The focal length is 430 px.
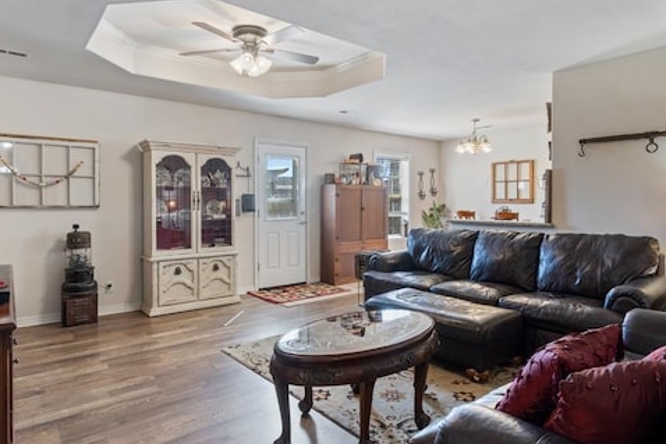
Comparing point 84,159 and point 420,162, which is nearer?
point 84,159

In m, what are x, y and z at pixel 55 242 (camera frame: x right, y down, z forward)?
(-2.84, 0.21, 4.36)

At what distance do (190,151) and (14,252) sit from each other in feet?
6.45

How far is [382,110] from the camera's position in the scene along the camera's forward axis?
5658mm

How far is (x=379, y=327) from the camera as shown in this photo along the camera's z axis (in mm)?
2457

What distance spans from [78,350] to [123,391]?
3.47 ft

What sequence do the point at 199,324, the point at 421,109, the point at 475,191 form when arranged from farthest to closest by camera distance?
the point at 475,191 → the point at 421,109 → the point at 199,324

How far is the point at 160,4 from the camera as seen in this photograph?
10.1 ft

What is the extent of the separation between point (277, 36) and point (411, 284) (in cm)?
245

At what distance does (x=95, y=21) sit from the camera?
282 cm

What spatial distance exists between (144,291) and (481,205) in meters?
5.85

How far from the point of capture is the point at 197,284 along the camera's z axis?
194 inches

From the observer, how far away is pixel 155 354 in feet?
11.5

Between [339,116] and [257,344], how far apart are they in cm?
347

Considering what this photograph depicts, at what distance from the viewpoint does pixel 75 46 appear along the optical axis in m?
3.24

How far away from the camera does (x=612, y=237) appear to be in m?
3.59

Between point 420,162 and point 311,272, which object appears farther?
point 420,162

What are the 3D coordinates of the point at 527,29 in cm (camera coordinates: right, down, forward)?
(143, -142, 313)

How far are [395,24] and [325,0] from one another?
2.01 ft

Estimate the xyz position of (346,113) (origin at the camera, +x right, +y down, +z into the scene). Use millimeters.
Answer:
(178, -1481, 5796)

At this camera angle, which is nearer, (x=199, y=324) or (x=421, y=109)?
(x=199, y=324)

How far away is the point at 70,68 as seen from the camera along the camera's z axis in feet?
12.4

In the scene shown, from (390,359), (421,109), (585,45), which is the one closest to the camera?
(390,359)
